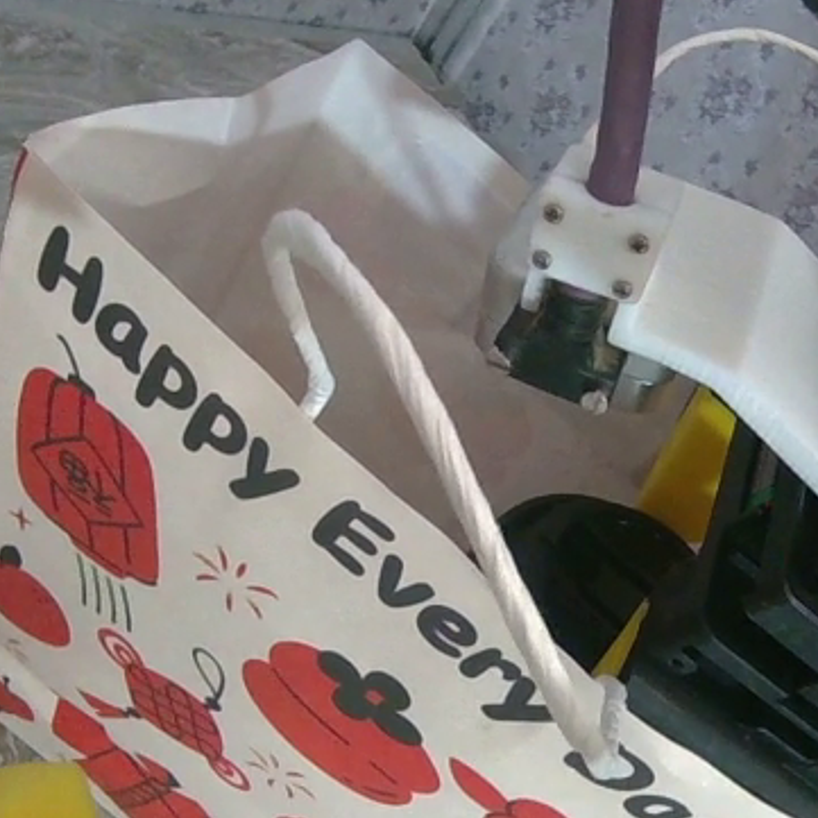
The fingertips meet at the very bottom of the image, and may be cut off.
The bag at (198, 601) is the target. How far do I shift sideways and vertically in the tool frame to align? Left by 89 millimetres, down by 59 millimetres.
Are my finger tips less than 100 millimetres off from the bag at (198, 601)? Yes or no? No.
